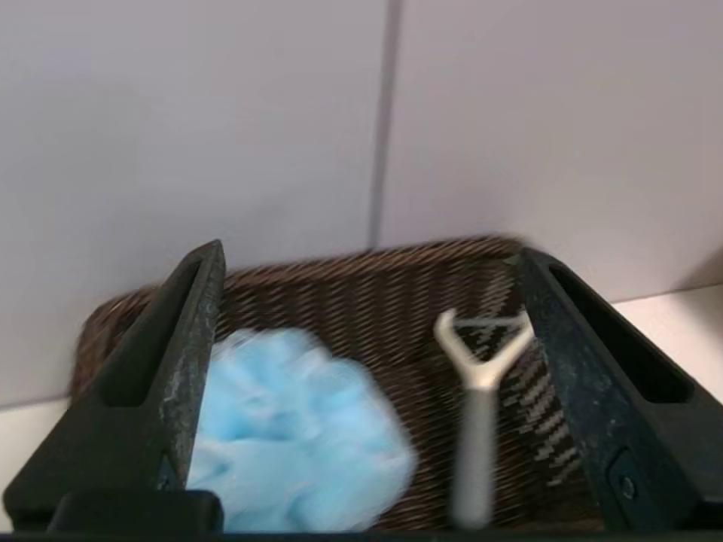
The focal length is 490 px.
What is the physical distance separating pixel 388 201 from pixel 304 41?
109 mm

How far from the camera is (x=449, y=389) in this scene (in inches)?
14.15

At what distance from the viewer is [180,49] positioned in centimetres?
20.5

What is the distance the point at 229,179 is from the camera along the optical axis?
256 mm

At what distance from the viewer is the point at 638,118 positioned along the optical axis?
0.995 feet

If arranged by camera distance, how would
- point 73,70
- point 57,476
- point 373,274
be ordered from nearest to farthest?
point 57,476 < point 73,70 < point 373,274

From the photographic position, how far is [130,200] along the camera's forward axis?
0.813 ft

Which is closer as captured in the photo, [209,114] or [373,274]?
[209,114]

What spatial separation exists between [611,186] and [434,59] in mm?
174

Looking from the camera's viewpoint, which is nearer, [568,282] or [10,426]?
[568,282]

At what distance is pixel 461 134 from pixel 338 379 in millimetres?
151

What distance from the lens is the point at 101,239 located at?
0.259 m

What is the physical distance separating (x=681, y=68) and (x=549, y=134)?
0.079 m

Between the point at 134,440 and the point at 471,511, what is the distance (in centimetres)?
25.7

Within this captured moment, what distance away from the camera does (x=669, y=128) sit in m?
0.317

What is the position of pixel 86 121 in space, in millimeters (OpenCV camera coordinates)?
(-126, -69, 214)

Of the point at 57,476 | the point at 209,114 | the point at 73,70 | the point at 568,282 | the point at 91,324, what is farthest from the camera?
the point at 91,324

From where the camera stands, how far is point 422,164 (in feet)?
0.931

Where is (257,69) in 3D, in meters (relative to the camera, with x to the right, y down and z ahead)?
(-0.048, -0.092, 0.220)

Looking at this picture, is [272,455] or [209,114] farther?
[209,114]

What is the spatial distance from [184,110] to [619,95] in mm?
241

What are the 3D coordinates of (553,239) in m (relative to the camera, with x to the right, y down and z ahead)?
(0.140, -0.023, 0.364)

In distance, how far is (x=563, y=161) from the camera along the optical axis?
1.022 feet
